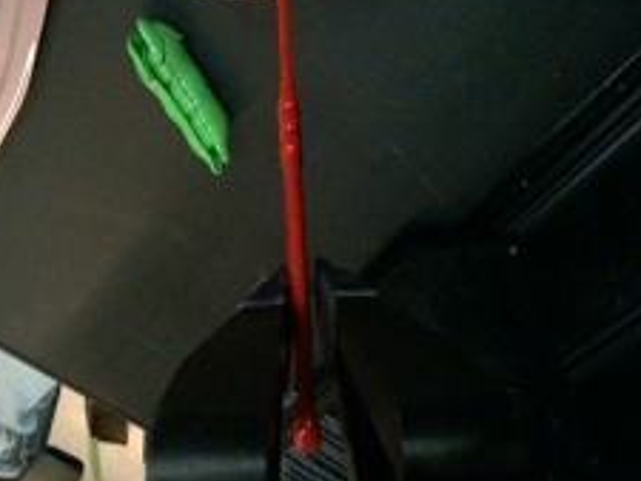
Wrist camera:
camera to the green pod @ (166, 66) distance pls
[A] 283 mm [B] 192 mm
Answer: [A] 283 mm
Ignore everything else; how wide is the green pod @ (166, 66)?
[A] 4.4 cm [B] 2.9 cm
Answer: [B] 2.9 cm
